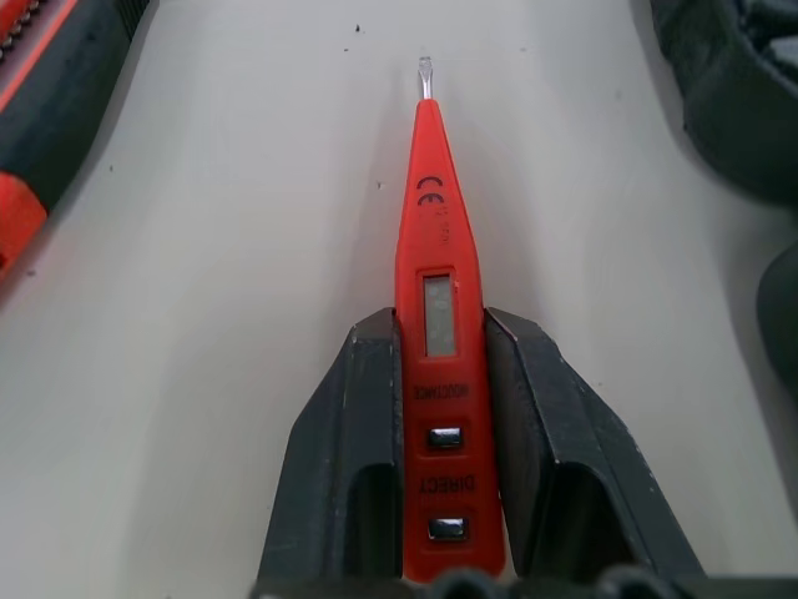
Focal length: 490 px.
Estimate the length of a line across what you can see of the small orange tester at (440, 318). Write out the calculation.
Real size ≈ 1.5 cm
Opposite edges: (399, 321), (483, 315)
Size in the image = √((483 − 399)² + (321 − 315)²) = 84 px
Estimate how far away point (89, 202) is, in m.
0.111
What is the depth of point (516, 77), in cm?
12.4
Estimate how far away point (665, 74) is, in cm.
12.8
